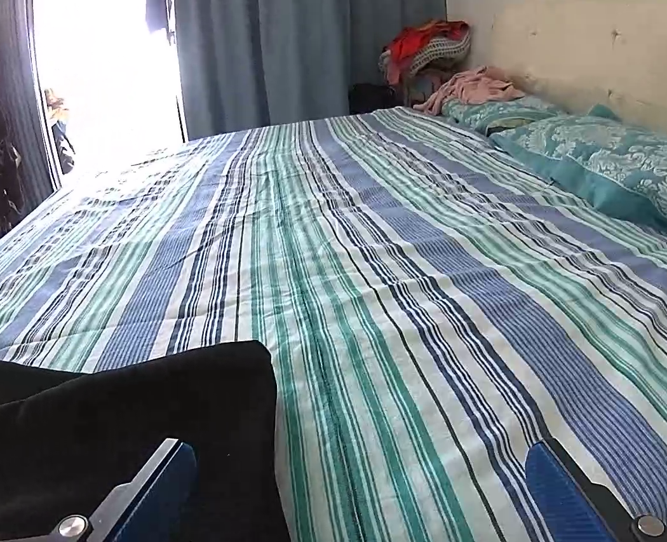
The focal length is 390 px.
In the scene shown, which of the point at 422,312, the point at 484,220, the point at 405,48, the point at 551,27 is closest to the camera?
the point at 422,312

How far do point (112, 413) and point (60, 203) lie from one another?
1.077m

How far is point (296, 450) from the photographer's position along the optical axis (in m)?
0.189

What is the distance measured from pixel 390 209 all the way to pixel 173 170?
0.724m

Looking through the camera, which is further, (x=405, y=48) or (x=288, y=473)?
(x=405, y=48)

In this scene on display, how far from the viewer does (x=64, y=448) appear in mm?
171

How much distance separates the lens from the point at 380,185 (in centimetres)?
66.6

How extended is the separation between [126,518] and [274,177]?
758 millimetres

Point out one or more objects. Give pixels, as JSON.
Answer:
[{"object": "bright window", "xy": [105, 45]}]

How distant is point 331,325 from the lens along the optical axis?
294 millimetres

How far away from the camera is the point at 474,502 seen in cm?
14.7

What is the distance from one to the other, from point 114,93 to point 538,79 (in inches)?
118.62

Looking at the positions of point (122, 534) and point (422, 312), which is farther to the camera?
point (422, 312)

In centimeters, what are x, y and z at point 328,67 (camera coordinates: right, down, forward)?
(-4.5, -115.1, 199.4)

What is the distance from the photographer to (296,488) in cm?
16.7

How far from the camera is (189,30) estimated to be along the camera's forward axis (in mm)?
1830

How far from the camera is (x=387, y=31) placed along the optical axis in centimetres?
207.3

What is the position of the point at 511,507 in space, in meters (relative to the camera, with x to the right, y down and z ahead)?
(0.081, 0.106, 0.141)
